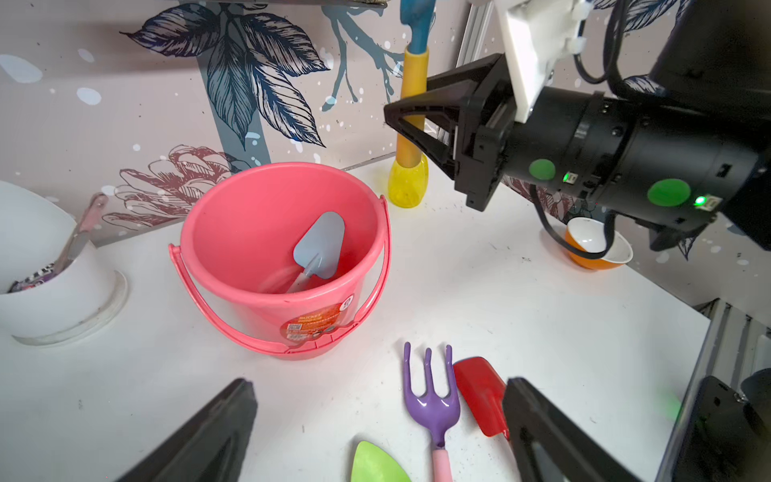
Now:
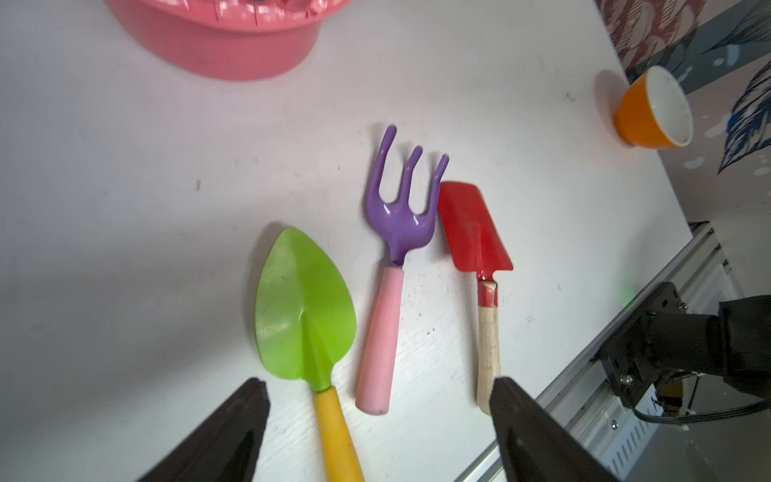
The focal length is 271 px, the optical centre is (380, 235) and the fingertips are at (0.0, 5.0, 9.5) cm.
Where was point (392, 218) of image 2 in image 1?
[427, 408]
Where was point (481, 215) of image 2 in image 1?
[490, 380]
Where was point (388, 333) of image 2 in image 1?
out of view
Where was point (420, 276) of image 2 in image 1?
[463, 451]
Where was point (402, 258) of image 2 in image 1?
[442, 439]
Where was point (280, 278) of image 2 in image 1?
out of view
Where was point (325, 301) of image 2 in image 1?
out of view
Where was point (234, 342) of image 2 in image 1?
out of view
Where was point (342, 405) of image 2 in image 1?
out of view
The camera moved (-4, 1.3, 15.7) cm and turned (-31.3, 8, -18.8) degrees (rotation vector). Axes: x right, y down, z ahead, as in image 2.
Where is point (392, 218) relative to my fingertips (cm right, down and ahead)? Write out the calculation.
Match in image 1: (427, 408)
Lens distortion: small, but non-square pixels can throw off triangulation
Depth by eye ≈ 24.4 cm
Right of the camera = (x − centre x) × depth / focal length = (392 − 380) × 24.4 / 271 = 1.1 cm
Down from the camera = (y − centre y) × depth / focal length = (218 − 235) × 24.4 / 271 = -1.5 cm
Offset = (right, down, depth) − fingertips = (1.1, -1.5, 24.4) − (0.0, 5.0, 9.5) = (1.1, -6.5, 14.9) cm
Between the fingers? no
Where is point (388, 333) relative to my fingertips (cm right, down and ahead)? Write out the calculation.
Match in image 1: out of view, so can't triangulate
Depth by eye ≈ 21.2 cm
Right of the camera ≈ 0.6 cm
Down from the camera ≈ 7.2 cm
Offset = (right, down, depth) − fingertips = (0.6, 7.2, 21.2) − (0.0, 5.0, 9.5) = (0.6, 2.2, 11.7) cm
Between the fingers? no
